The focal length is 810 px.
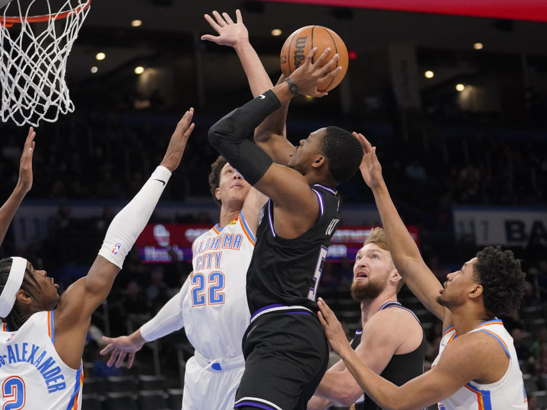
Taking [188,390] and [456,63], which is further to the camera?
[456,63]

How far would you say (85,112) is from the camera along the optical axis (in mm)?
18473

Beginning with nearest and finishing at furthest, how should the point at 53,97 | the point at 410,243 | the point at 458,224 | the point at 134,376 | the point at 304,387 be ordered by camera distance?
the point at 304,387 → the point at 410,243 → the point at 134,376 → the point at 53,97 → the point at 458,224

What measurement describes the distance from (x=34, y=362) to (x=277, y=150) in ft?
5.39

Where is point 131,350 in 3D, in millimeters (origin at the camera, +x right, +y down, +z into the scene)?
(-894, 920, 5078)

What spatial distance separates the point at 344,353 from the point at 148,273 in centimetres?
1023

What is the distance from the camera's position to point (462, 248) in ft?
57.7

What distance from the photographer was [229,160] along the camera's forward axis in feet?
11.9

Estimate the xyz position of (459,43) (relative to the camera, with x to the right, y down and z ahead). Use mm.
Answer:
(5626, -4880, 24503)

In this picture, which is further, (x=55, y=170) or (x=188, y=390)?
(x=55, y=170)

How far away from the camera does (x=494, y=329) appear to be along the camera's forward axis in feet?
12.3

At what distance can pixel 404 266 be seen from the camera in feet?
14.8

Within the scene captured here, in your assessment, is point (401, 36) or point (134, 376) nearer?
point (134, 376)

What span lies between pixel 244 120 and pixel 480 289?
4.53ft

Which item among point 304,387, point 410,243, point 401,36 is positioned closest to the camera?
point 304,387

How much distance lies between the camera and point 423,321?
48.5 feet

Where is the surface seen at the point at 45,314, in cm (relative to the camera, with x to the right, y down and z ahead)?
(-107, 51, 376)

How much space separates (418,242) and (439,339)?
4656 mm

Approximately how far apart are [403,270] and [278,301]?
1.07 metres

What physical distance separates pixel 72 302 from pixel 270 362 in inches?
38.1

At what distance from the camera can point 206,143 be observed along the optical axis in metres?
19.1

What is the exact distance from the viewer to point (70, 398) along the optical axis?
150 inches

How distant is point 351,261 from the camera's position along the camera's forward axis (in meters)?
16.9
